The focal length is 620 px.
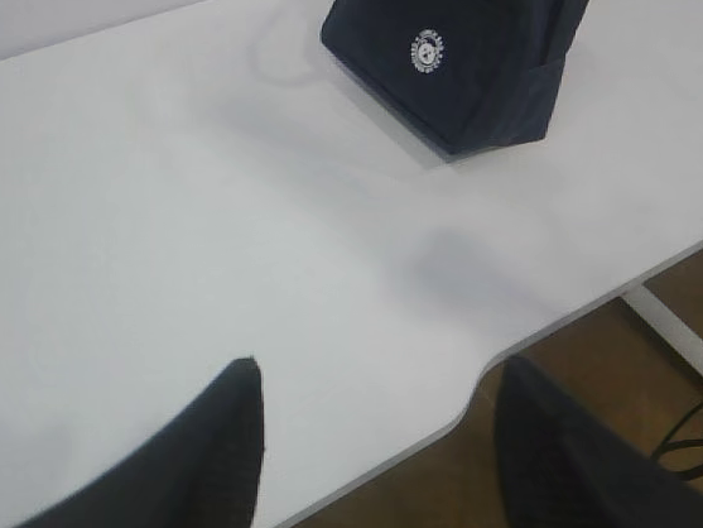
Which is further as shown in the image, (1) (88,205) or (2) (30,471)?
(1) (88,205)

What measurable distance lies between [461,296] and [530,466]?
1.288ft

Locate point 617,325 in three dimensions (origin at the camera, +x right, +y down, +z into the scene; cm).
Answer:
(57.4, 13.2, 133.9)

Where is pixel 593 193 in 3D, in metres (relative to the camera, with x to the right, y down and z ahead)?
(0.211, -0.061, 0.537)

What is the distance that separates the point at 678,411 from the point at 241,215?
1.051 m

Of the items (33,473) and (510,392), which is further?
(33,473)

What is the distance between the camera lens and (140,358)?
0.467 metres

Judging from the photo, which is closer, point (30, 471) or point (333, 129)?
point (30, 471)

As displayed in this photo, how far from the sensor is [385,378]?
448 millimetres

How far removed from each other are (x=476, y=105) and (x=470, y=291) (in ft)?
0.480

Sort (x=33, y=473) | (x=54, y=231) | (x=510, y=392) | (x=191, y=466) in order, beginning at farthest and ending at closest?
(x=54, y=231) > (x=33, y=473) > (x=510, y=392) > (x=191, y=466)

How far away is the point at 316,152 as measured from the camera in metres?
0.585

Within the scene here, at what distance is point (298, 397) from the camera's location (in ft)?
1.454

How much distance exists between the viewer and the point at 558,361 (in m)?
1.296

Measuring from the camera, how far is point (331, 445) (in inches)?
16.61

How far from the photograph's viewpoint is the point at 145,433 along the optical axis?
43.3 centimetres

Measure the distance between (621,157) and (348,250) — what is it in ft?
0.871

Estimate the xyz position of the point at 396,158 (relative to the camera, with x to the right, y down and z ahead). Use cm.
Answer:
(4.2, -9.9, 57.5)

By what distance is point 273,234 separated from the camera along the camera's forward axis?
0.531 m

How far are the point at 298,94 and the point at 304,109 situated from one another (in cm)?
2.5

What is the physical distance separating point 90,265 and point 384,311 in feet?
0.806

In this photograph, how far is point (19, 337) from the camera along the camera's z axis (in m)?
0.482

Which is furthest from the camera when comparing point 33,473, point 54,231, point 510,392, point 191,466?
point 54,231
